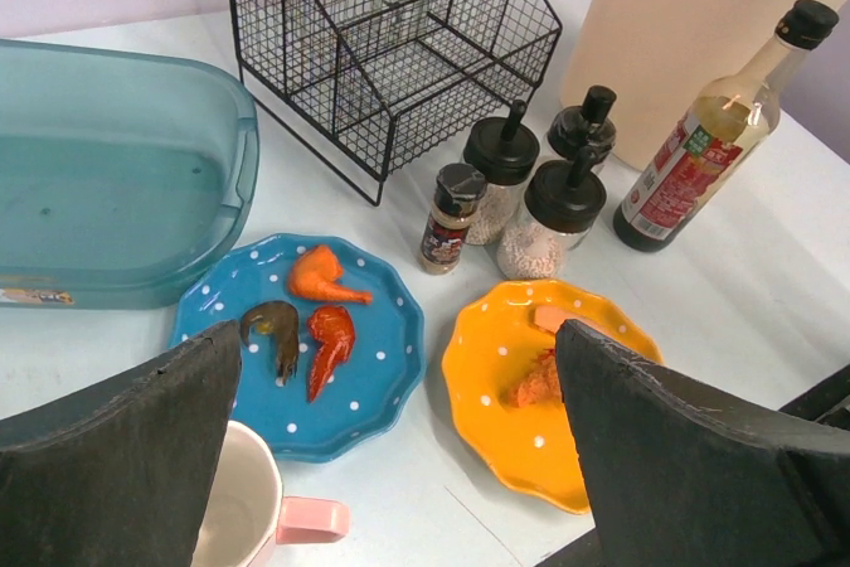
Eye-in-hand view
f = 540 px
**Applying a synthetic depth-of-field filter focused right near the lens, which would lose less detail, the bottle seen at (x=731, y=119) or the pink handle?**
the pink handle

**Were both items moved onto the same ray from the camera without changing their distances, which would be the occluded one, the pink handle or the bottle seen at (x=731, y=119)?**
the bottle

**Was the camera aimed too far right to have the bottle seen at (x=731, y=119) centred?**
no

**Which side of the bottle seen at (x=731, y=119), left or right in the image, would need padding to protect it from a sideways knock against the pink handle?**
left

**If the photo is revealed on screen with a downward wipe, which of the bottle seen at (x=731, y=119) or the pink handle shows up first?**
the bottle

**Reading the camera's view from left to right, is the gripper reached after the pink handle?**
yes

